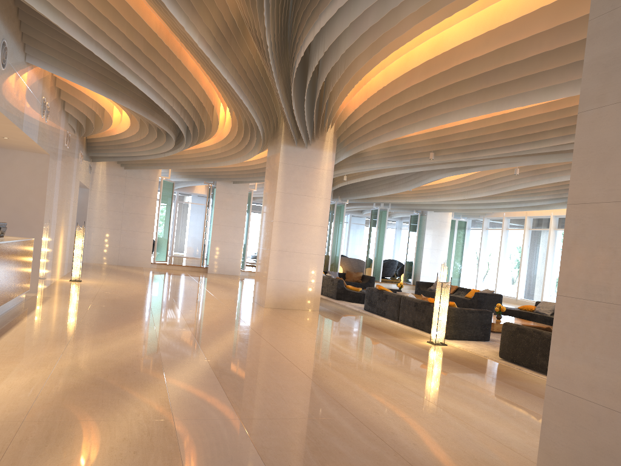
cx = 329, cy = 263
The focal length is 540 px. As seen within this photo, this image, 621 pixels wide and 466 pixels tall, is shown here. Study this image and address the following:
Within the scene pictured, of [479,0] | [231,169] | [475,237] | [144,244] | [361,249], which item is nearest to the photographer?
[479,0]

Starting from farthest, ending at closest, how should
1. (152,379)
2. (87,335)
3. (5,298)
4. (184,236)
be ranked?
(184,236) → (5,298) → (87,335) → (152,379)

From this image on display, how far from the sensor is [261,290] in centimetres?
1201

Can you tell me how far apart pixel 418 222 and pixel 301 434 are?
20505mm

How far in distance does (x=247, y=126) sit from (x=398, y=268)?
1852cm

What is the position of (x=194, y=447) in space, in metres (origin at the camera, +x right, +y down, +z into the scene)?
(-0.89, 1.22, 3.57)

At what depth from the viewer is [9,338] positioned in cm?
617

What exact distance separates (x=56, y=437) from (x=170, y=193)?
18319 mm

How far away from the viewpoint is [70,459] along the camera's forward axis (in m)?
3.20

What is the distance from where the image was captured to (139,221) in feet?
65.3

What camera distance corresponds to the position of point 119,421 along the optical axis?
390 cm

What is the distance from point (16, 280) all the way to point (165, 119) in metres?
4.52

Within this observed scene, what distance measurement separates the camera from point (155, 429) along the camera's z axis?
3.82 meters

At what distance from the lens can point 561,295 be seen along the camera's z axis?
3.66m

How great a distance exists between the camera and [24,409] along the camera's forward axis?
3.94 metres

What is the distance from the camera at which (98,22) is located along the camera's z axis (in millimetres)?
6184

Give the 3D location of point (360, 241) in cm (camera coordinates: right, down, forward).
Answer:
(181, -128, 3098)

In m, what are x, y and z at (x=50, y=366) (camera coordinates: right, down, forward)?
(-2.68, 0.98, 5.17)

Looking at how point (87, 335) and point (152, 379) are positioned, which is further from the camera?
point (87, 335)

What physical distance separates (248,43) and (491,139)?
4.92 metres

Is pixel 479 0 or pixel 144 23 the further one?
pixel 144 23

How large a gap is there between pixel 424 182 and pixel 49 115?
9492mm

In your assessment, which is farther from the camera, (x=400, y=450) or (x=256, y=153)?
(x=256, y=153)
